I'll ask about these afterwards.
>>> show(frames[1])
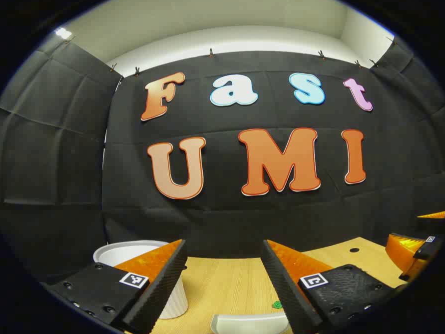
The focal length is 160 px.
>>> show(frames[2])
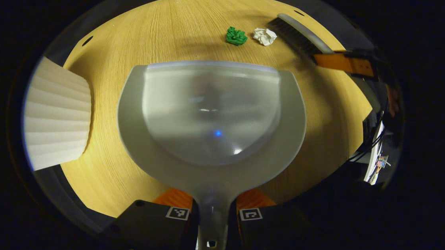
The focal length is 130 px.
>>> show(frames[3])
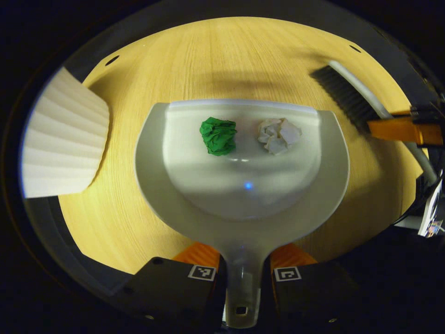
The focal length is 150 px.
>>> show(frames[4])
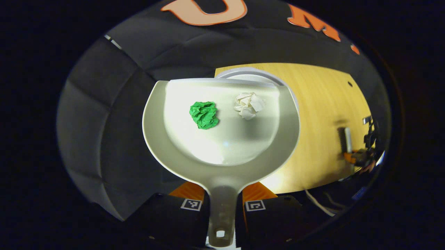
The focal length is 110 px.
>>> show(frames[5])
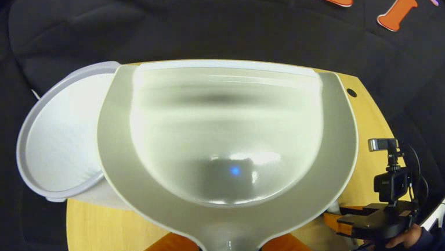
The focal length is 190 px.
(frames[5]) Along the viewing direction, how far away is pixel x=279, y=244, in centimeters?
Roughly 8.3 cm
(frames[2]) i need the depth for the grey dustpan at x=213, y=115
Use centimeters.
Roughly 14.1 cm
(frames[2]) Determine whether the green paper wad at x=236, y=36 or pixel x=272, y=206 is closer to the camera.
Pixel x=272, y=206
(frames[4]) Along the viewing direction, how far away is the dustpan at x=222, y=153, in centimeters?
Roughly 13.7 cm
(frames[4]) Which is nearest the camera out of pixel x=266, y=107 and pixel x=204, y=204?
Pixel x=204, y=204
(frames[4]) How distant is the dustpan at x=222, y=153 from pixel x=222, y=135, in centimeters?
Roughly 2.6 cm
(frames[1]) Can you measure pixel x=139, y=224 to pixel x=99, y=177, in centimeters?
Roughly 36.7 cm
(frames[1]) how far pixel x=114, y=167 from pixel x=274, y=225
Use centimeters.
Roughly 81.0 cm
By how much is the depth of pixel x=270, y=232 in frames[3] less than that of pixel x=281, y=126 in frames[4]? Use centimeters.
3.5 cm
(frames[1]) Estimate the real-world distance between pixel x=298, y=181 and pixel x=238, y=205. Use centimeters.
Roughly 26.2 cm
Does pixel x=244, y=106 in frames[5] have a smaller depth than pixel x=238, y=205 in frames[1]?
Yes
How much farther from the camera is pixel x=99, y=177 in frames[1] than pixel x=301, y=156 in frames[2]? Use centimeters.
52.1 cm
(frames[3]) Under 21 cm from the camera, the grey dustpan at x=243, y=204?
Yes
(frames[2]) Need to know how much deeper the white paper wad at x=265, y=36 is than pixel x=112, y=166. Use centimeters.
Roughly 2.1 cm
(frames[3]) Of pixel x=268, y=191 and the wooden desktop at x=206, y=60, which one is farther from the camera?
The wooden desktop at x=206, y=60
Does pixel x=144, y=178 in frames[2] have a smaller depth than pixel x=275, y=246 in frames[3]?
No
